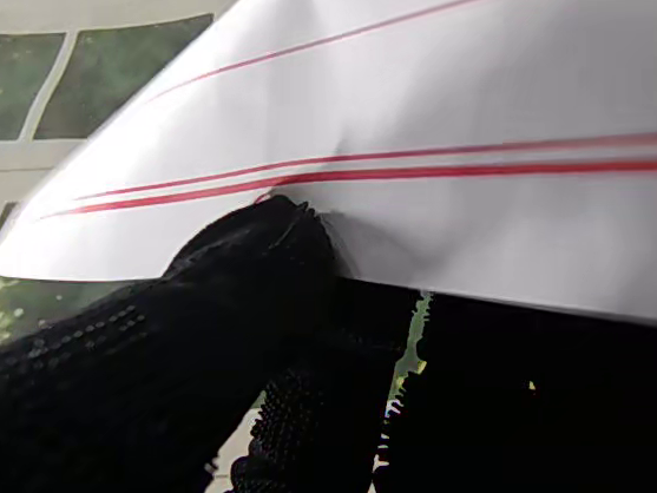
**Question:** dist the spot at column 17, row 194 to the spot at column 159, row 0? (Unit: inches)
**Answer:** about 11.2 in

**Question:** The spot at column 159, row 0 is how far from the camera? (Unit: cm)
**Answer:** about 71.6 cm

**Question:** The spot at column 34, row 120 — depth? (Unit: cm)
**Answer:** about 61.2 cm

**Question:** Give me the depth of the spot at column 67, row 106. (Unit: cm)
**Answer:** about 62.3 cm

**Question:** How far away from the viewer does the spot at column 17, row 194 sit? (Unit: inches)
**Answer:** about 21.8 in

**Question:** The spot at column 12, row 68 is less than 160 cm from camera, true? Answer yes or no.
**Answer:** yes

